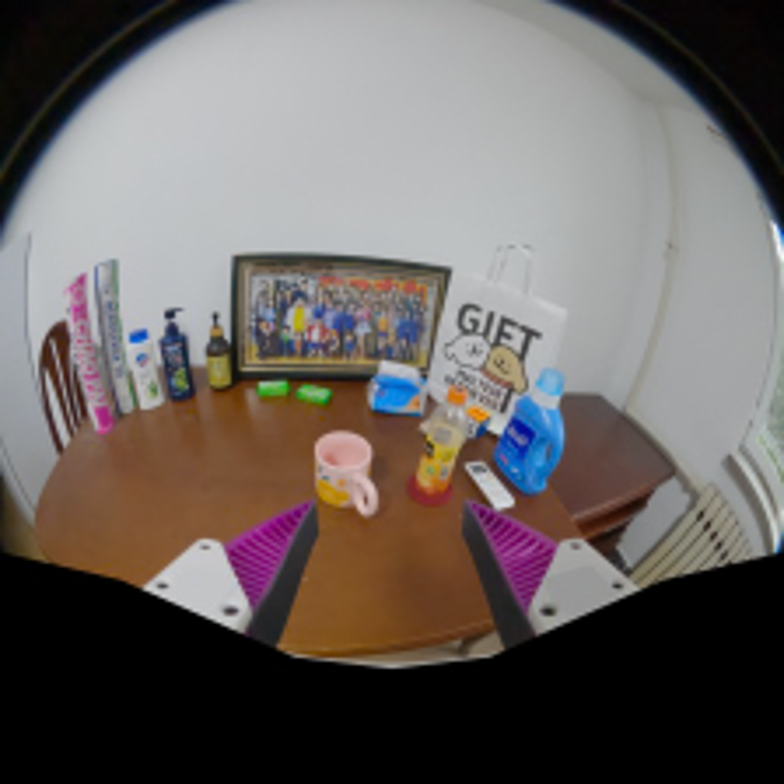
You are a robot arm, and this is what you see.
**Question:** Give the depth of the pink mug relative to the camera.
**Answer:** 46.2 cm

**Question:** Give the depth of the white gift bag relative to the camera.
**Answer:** 69.0 cm

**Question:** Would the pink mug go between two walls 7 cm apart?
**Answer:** no

